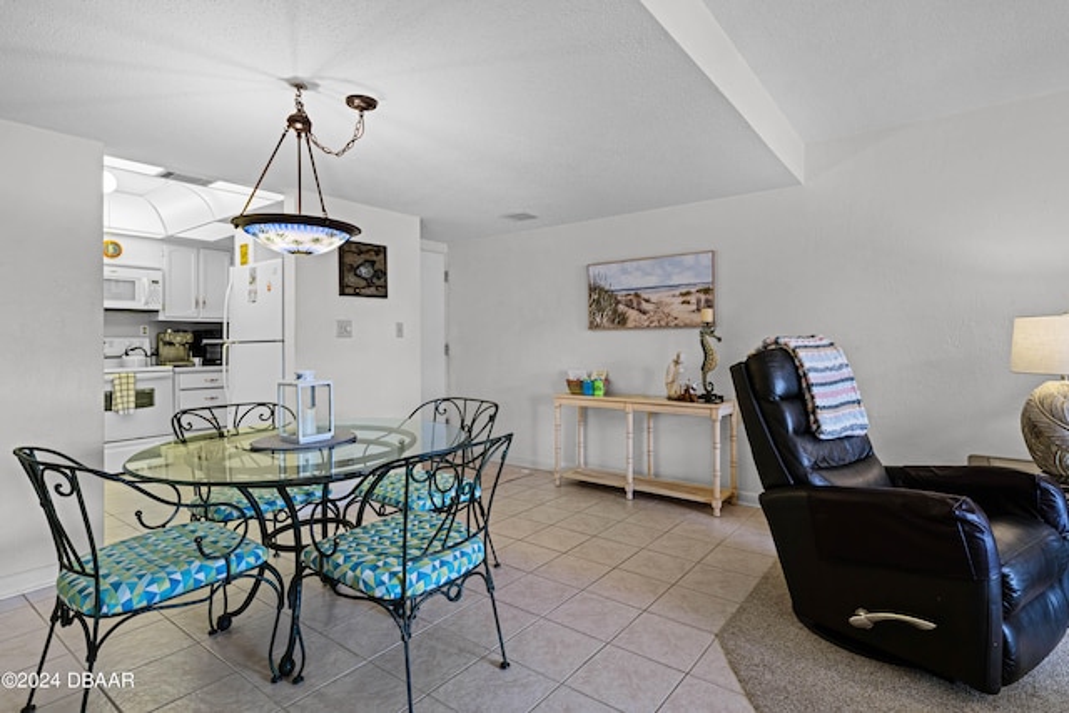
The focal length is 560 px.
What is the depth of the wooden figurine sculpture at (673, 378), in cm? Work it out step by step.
Endpoints: (676, 352), (676, 399)
True span ≈ 34.0 cm
Span in the image = 399 − 352 = 47 px
Distance from the camera = focal length × true span / span in the image = 560 × 34.0 / 47 = 405.1 cm
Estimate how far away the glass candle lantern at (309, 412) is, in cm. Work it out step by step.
Endpoints: (305, 371), (304, 444)
True span ≈ 30.9 cm
Span in the image = √((305 − 304)² + (444 − 371)²) = 73 px
Distance from the camera = focal length × true span / span in the image = 560 × 30.9 / 73 = 237.0 cm
